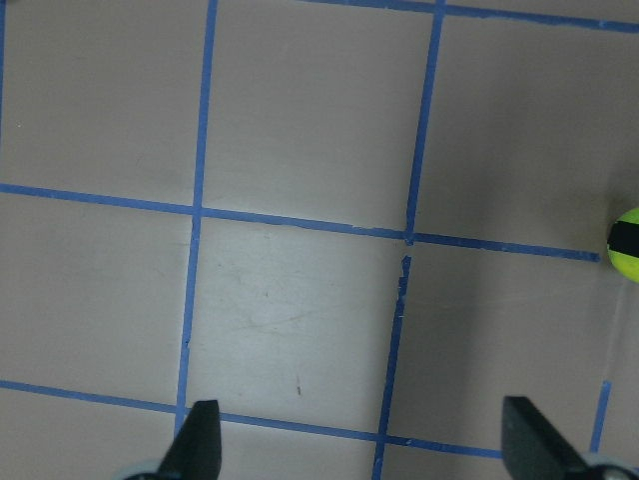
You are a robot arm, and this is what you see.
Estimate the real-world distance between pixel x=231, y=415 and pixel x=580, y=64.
543 mm
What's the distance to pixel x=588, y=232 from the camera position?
495 mm
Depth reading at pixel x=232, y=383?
543 mm
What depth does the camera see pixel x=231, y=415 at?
548 mm
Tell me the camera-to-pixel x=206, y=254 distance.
526 mm
